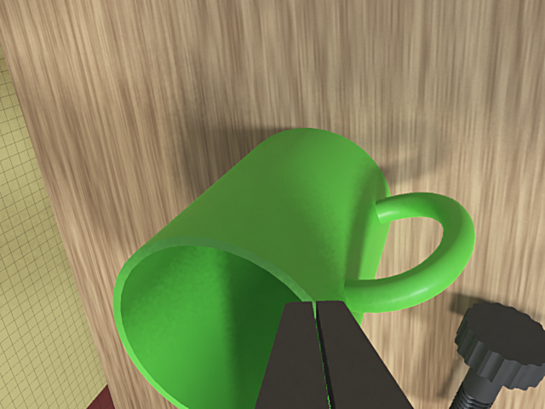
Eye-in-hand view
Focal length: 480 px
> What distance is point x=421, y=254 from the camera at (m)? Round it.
0.23 m
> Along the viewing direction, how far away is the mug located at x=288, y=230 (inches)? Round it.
6 in
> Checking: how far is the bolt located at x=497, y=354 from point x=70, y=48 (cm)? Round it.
25 cm
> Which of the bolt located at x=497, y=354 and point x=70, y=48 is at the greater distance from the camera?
Point x=70, y=48
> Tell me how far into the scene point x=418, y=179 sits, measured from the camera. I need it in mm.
213 mm
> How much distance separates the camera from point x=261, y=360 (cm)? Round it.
19 cm
